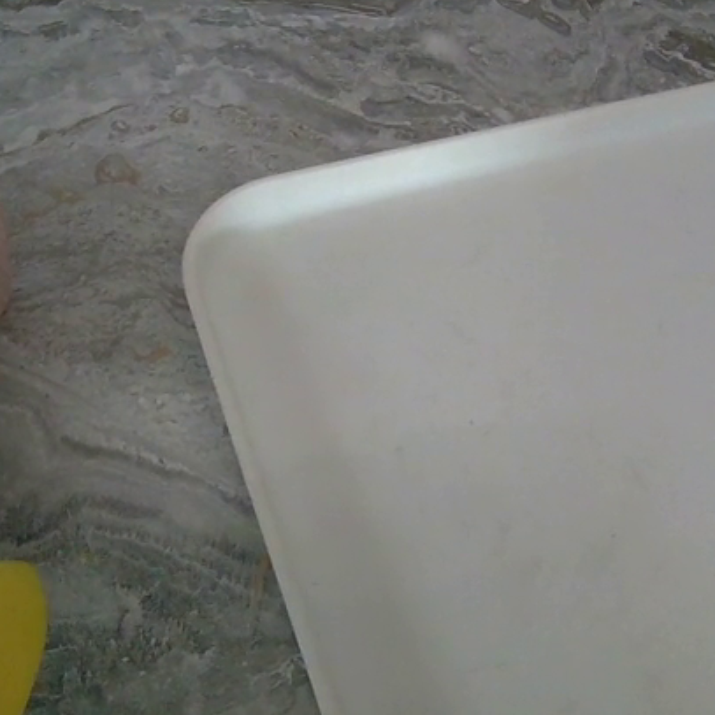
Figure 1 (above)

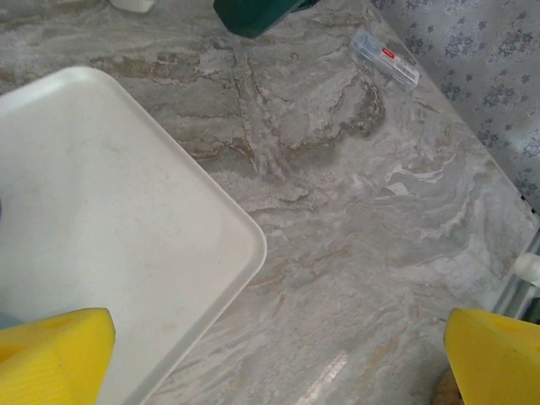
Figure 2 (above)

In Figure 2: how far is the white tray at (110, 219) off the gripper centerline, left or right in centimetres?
15.0 centimeters left
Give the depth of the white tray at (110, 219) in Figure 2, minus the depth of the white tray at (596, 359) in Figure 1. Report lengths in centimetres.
9.8 centimeters
